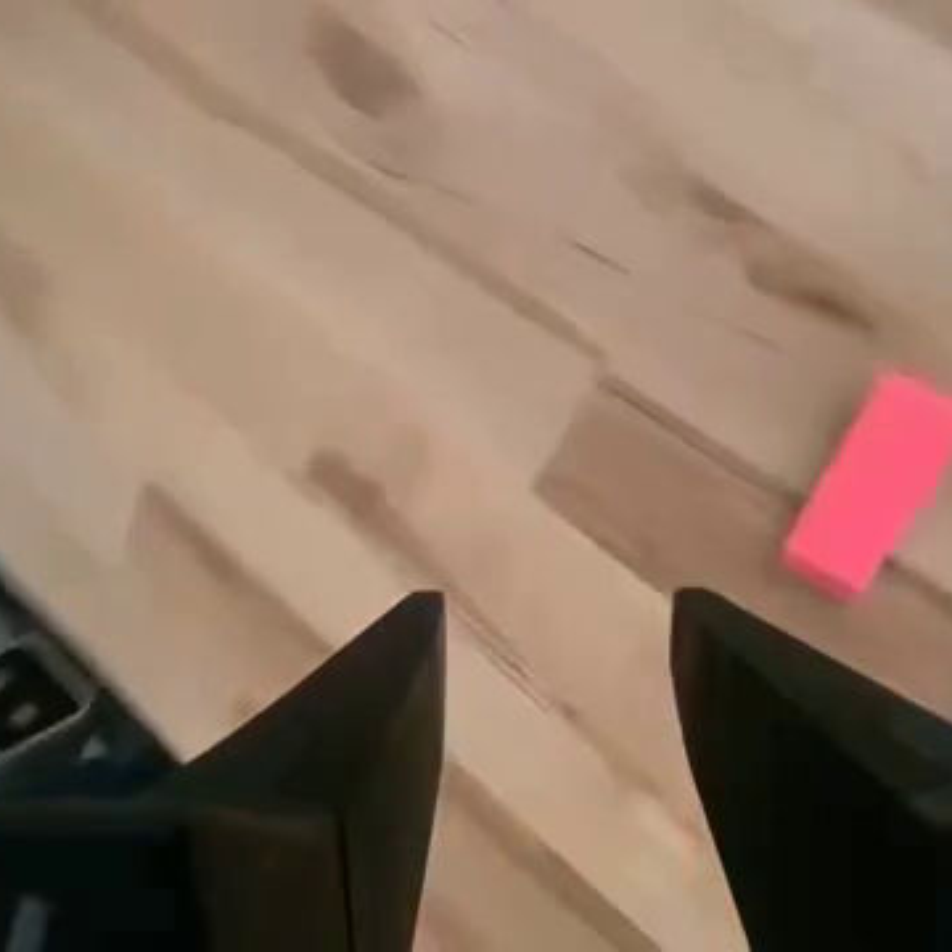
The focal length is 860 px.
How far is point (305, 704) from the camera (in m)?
0.071
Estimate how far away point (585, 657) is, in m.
0.229
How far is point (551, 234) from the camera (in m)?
0.208
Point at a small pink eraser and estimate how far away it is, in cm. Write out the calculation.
Position in the image: (913, 424)
Edges: (820, 588), (932, 391)
Size in the image = sqrt((932 - 820)^2 + (588 - 391)^2) = 227 px
True size ≈ 4.9 cm
Distance from the camera = focal length * true size / size in the image = 860 * 4.9 / 227 = 18.6 cm
